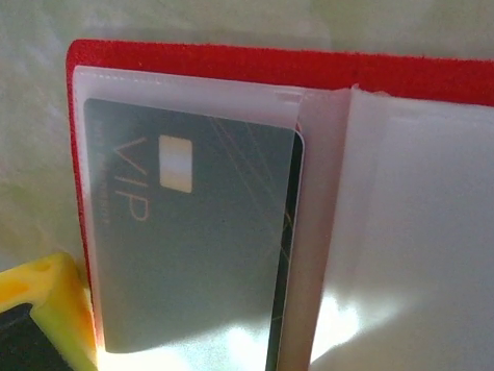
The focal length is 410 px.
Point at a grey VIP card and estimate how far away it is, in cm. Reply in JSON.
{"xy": [193, 201], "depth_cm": 9.3}
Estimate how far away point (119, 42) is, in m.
0.095
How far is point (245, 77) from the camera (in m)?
0.080
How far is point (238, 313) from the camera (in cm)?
9.7
